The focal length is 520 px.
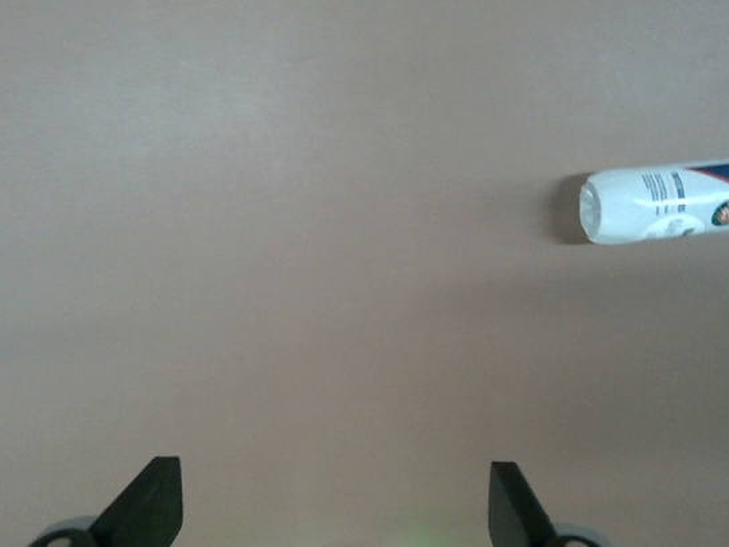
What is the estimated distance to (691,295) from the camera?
585mm

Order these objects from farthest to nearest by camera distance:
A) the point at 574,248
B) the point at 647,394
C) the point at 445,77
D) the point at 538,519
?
1. the point at 647,394
2. the point at 574,248
3. the point at 445,77
4. the point at 538,519

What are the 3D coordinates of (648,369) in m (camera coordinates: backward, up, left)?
(-0.607, -0.114, -0.336)

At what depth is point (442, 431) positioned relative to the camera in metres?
0.635

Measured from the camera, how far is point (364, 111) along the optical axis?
551mm

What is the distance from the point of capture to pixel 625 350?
1.976 feet

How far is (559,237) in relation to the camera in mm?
574

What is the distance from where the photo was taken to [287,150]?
0.563 m

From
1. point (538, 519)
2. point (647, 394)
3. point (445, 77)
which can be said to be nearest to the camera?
point (538, 519)

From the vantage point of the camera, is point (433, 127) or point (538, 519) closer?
point (538, 519)

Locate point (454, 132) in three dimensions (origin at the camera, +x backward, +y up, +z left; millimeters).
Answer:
(-552, 147, -95)

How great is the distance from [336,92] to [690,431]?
57.9 centimetres

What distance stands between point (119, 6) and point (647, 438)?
0.765 metres

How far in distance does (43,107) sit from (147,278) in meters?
0.208

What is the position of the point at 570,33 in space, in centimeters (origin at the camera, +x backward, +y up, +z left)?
(-52.6, 24.0, -20.6)

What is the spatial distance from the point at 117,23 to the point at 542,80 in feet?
1.429

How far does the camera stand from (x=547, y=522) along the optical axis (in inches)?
4.54

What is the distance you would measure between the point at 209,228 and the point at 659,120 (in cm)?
49.3

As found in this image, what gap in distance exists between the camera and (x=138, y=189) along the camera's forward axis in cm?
57.8

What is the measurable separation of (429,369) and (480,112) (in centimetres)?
29.3

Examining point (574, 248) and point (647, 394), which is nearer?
point (574, 248)

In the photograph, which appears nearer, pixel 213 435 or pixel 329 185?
pixel 329 185

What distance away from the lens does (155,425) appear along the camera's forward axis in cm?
64.7
